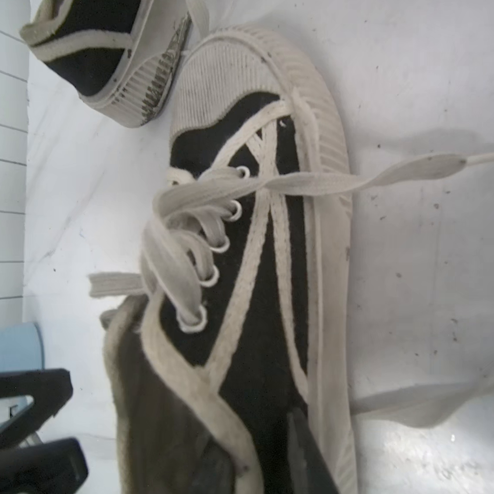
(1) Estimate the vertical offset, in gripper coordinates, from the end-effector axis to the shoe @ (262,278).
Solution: up: 3.6cm
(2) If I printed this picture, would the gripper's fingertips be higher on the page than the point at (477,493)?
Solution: yes
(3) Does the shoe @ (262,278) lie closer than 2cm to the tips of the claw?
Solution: no
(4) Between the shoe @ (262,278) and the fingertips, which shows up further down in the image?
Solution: the fingertips
